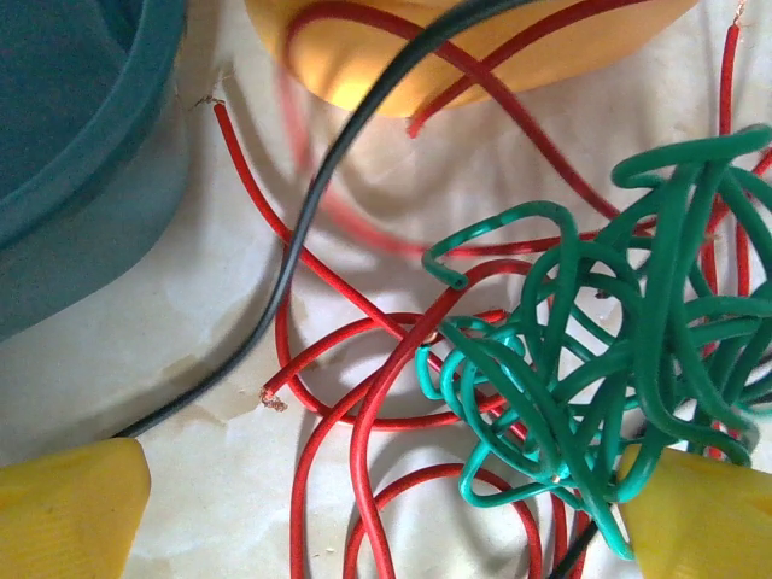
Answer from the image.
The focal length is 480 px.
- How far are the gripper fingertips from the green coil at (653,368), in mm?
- 52 millimetres away.
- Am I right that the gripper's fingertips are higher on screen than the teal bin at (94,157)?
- No.
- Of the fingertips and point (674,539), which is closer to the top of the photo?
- The fingertips are closer to the top edge than point (674,539).
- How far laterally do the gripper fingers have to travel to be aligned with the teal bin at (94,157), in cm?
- 3.9 centimetres to the left.
